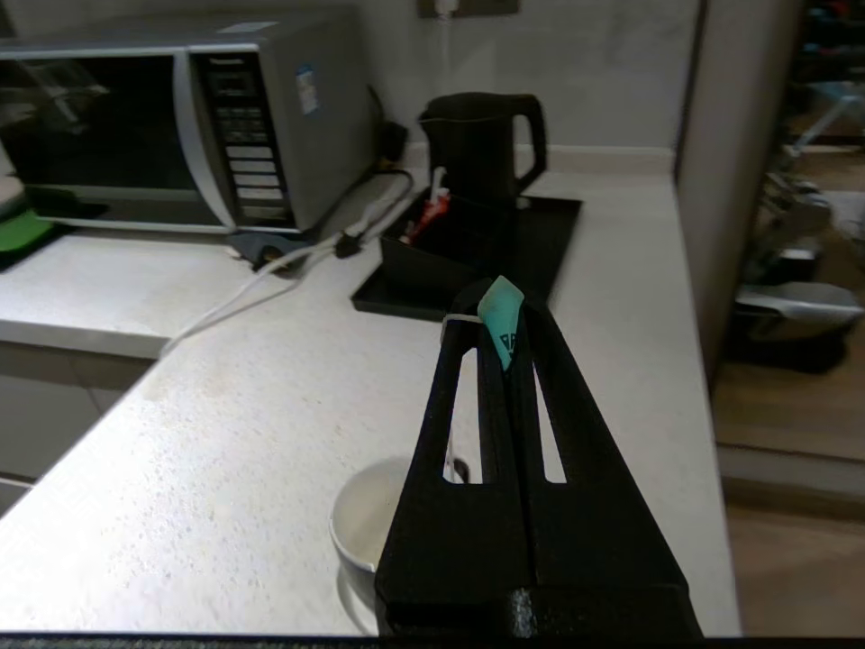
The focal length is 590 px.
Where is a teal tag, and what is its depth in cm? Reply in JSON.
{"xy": [501, 303], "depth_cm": 10.5}
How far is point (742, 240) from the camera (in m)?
1.087
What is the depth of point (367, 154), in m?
1.074
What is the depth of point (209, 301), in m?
0.781
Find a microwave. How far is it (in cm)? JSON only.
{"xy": [184, 123], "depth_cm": 77.1}
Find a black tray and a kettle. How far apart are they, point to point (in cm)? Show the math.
Black tray: pixel (529, 260), depth ≈ 80.7 cm
Kettle: pixel (468, 118), depth ≈ 77.5 cm
Offset across the image ≈ 20.1 cm
Depth offset = 80.7 - 77.5 = 3.2 cm
Total distance = √(offset across the image² + depth offset²) = √(20.1² + 3.2²) = 20.4 cm
